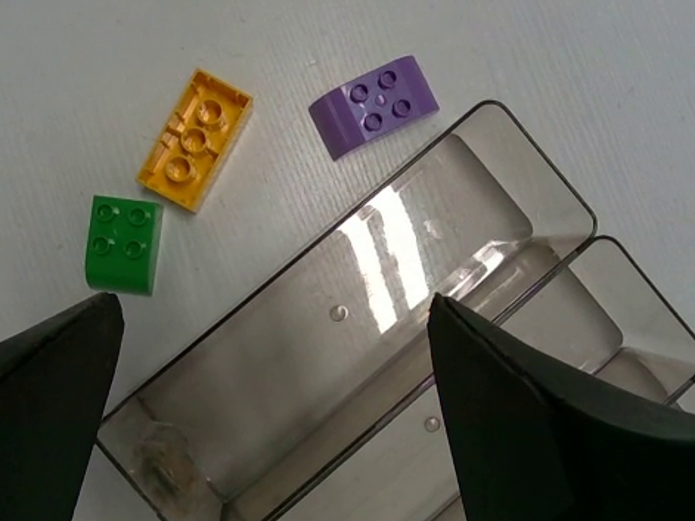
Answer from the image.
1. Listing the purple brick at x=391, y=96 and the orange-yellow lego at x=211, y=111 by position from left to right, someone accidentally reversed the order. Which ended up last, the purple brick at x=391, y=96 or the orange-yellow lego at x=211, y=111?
the orange-yellow lego
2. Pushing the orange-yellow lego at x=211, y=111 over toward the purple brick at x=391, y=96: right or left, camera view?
right
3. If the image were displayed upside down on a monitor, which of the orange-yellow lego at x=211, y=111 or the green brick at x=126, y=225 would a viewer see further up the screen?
the green brick
